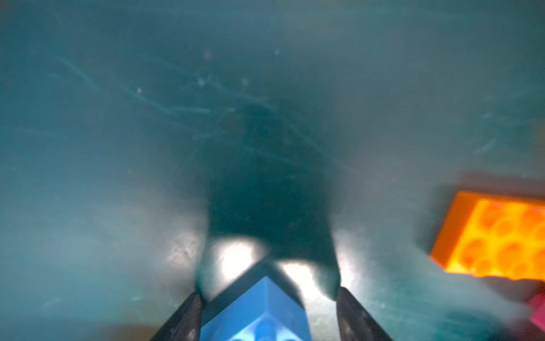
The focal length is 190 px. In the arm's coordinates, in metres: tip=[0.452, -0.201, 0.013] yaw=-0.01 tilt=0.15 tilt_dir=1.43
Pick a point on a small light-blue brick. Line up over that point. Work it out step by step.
Small light-blue brick: pixel (264, 313)
Where the gripper would land: (266, 297)
Offset right in the picture ≈ -0.002 m
Offset up in the picture ≈ 0.009 m, ignoring height (the point only appears below the landing spot because of the viewpoint)
Picture right, in the arm's axes = (cos(yaw), sin(yaw)) = (cos(-0.01), sin(-0.01)) = (1.000, -0.010)
Picture up, in the arm's axes = (-sin(yaw), cos(yaw)) = (0.010, 1.000)
Move = offset right × picture right + offset up × picture up = -0.002 × (1.000, -0.010) + 0.009 × (0.010, 1.000) = (-0.002, 0.009) m
Target = tip + move = (0.452, -0.201) + (-0.002, 0.009) = (0.450, -0.192) m
Length of the move = √((-0.002)² + 0.009²) = 0.009 m
Already lined up (within 0.02 m)? 0.009 < 0.02, so yes
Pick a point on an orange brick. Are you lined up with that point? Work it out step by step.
Orange brick: pixel (491, 239)
Where the gripper would land: (266, 297)
Offset right in the picture ≈ 0.091 m
Offset up in the picture ≈ 0.035 m
Picture right, in the arm's axes = (cos(yaw), sin(yaw)) = (cos(-0.01), sin(-0.01)) = (1.000, -0.010)
Picture up, in the arm's axes = (-sin(yaw), cos(yaw)) = (0.010, 1.000)
Move = offset right × picture right + offset up × picture up = 0.091 × (1.000, -0.010) + 0.035 × (0.010, 1.000) = (0.091, 0.034) m
Target = tip + move = (0.452, -0.201) + (0.091, 0.034) = (0.543, -0.167) m
Length of the move = √(0.091² + 0.034²) = 0.097 m
Lined up (within 0.02 m)? 0.097 ≥ 0.02, so no
